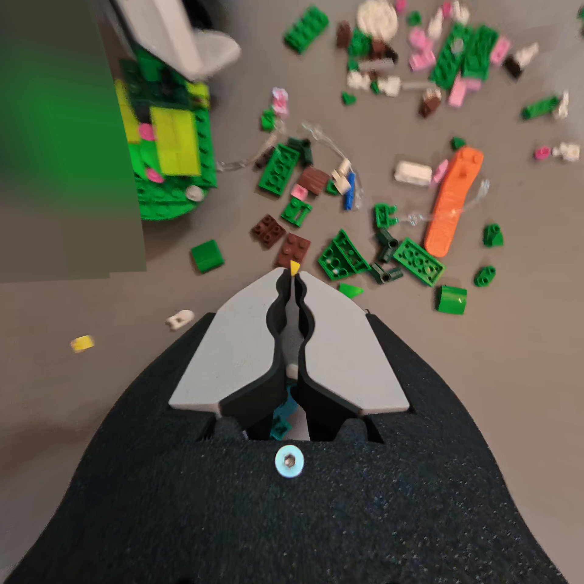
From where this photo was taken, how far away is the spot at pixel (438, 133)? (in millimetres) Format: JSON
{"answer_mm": 171}
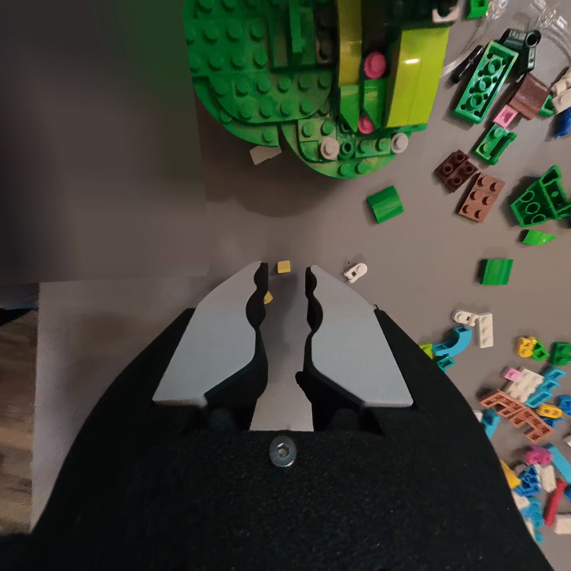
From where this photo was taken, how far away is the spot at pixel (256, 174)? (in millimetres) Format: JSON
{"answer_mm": 144}
